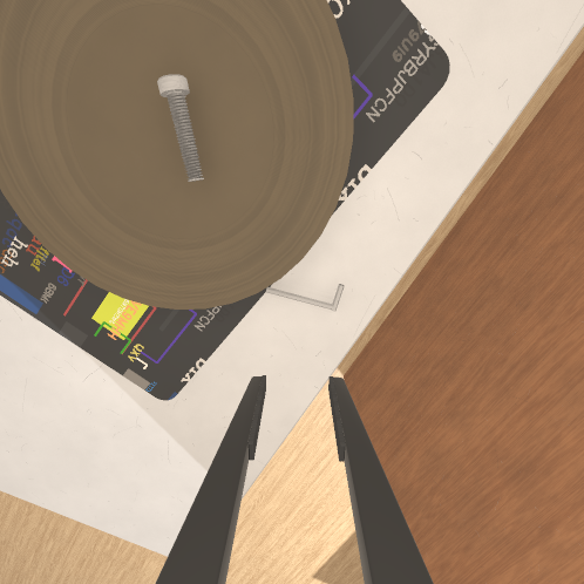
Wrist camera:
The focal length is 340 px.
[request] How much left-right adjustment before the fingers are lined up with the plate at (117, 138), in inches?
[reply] left 5.1 inches
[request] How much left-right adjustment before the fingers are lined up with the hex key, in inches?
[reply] right 0.4 inches
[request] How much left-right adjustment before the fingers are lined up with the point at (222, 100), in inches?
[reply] left 2.0 inches
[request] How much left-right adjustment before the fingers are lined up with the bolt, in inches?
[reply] left 3.0 inches
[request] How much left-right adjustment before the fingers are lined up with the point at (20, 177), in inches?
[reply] left 7.8 inches
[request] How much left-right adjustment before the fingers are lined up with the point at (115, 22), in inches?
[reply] left 4.6 inches
